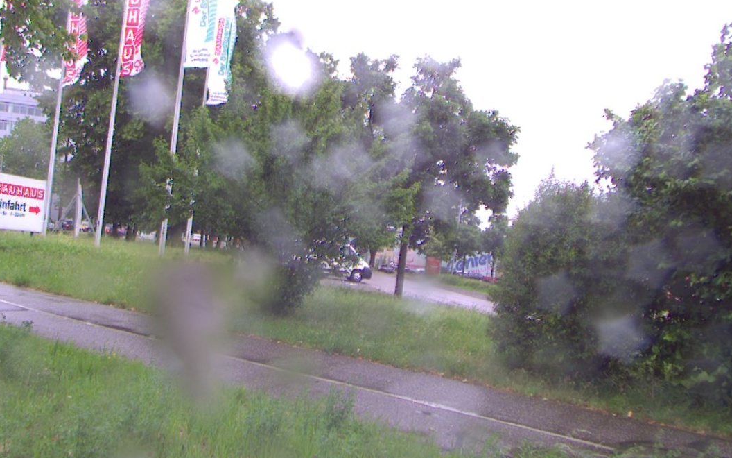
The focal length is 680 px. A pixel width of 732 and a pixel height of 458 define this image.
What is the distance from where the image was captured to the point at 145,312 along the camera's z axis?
12318 mm

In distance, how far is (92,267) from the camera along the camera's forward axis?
1651cm

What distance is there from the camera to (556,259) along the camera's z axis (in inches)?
377

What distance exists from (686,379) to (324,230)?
6.60m

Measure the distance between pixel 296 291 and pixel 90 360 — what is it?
6.41 m

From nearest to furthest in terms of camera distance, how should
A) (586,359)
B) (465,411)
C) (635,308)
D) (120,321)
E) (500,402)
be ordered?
(465,411) → (500,402) → (586,359) → (635,308) → (120,321)

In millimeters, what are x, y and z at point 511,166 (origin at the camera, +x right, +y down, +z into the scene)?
(4054, -1672, 19644)

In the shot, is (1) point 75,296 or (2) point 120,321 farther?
(1) point 75,296

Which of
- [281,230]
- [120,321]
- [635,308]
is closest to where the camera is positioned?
[635,308]

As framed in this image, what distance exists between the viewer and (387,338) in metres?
10.9

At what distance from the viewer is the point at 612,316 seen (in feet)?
37.2

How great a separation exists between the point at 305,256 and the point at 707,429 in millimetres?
7768

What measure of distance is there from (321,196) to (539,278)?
575 cm

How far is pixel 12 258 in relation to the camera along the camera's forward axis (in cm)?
1752

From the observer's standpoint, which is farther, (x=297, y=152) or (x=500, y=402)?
(x=297, y=152)

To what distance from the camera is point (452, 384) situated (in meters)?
9.10

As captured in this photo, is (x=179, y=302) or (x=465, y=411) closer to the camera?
(x=465, y=411)

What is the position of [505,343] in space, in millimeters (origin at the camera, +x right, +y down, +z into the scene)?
(2089, 1661, 10316)

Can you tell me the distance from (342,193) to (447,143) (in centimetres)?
591

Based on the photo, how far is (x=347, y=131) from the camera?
1208cm

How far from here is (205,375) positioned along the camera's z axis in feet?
25.1

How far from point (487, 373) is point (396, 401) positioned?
294 cm

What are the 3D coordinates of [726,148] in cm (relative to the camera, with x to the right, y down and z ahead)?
(431, -92, 852)
